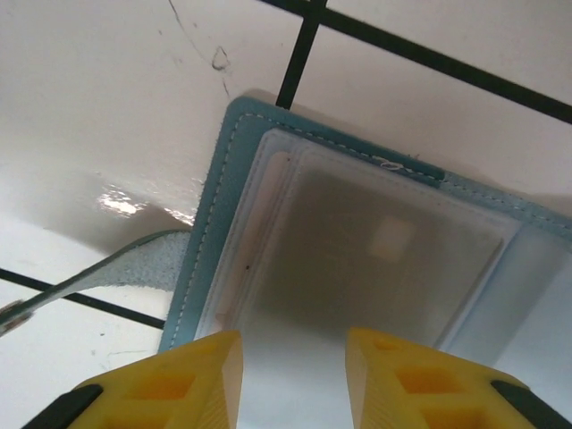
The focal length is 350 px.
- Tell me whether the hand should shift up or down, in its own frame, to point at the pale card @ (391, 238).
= up
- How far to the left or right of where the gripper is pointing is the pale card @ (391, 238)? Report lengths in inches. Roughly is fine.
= right: 1
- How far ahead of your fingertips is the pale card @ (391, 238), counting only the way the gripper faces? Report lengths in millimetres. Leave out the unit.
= 14
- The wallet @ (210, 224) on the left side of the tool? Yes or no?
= Yes.
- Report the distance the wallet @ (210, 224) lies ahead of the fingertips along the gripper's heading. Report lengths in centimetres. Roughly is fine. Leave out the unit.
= 2
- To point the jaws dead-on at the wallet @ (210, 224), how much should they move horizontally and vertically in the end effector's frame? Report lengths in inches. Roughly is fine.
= left: 1, up: 1
